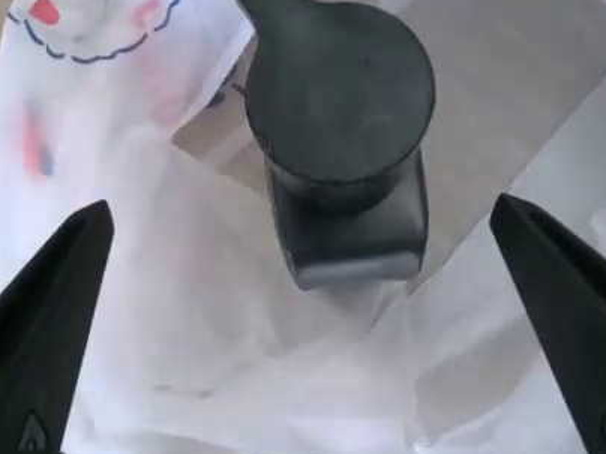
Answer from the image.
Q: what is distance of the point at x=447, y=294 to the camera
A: Around 176 millimeters
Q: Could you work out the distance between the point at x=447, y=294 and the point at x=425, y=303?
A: Around 8 millimeters
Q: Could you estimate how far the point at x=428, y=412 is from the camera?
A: Around 182 millimeters
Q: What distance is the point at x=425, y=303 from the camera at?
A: Around 177 millimeters
